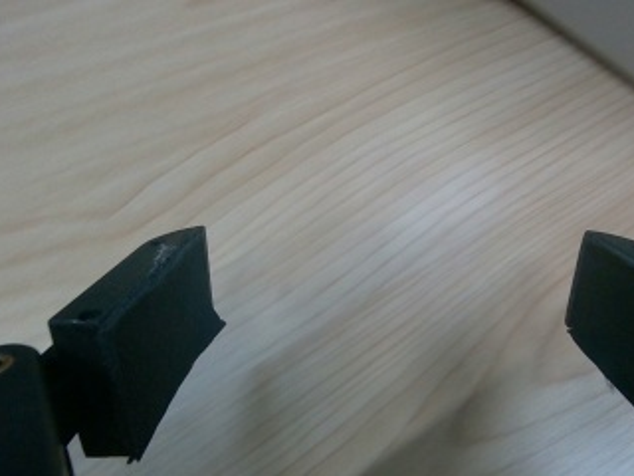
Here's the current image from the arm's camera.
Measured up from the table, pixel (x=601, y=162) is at 0 cm.
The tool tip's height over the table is 2 cm.
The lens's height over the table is 12 cm.
